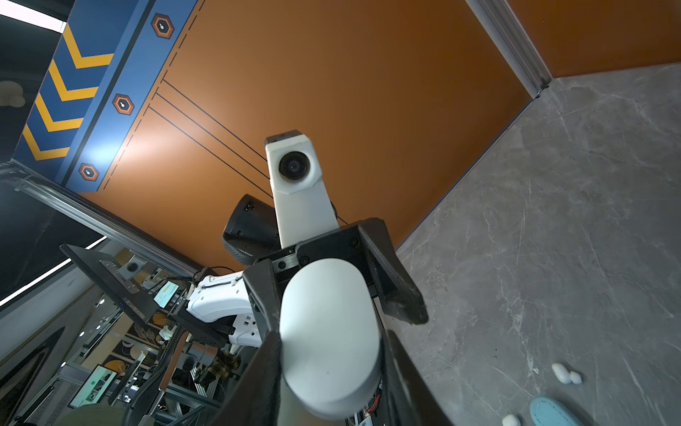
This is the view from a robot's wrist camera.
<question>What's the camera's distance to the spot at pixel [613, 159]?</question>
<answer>40.1 cm</answer>
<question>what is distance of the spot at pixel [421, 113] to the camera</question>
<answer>65.3 cm</answer>
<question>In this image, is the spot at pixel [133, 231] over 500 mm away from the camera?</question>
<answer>yes</answer>
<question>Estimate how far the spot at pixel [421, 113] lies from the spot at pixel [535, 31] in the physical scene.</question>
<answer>29.9 cm</answer>
